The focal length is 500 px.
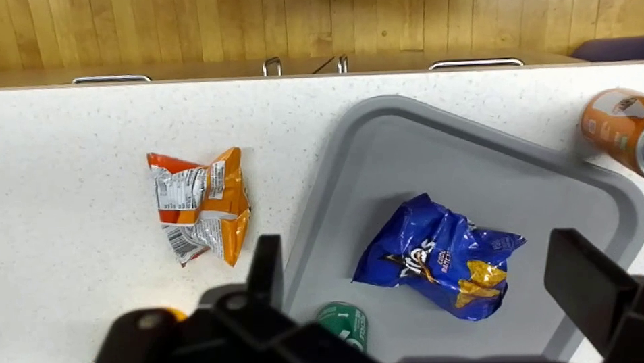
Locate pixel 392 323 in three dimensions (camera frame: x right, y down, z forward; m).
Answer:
(0.075, 0.152, 0.523)

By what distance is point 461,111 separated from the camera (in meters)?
0.458

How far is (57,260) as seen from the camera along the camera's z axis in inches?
21.56

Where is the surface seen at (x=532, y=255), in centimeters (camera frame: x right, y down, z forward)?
(20.6, 7.2, 48.3)

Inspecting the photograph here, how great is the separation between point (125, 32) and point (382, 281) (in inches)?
46.73

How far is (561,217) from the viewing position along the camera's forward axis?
18.48 inches

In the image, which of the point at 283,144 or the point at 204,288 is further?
the point at 204,288

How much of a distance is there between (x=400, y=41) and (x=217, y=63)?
1.647 feet

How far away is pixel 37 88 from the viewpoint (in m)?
0.493

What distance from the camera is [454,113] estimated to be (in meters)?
0.459

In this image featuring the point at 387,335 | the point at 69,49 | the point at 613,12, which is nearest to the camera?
the point at 387,335

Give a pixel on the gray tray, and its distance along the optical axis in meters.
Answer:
[459,168], 0.468 meters

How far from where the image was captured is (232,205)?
46.5 cm

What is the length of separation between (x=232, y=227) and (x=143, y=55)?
1.084 meters

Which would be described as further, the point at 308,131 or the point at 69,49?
the point at 69,49

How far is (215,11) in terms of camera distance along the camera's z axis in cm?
133.6

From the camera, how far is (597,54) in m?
1.171

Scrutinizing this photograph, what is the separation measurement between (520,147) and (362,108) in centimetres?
14.7
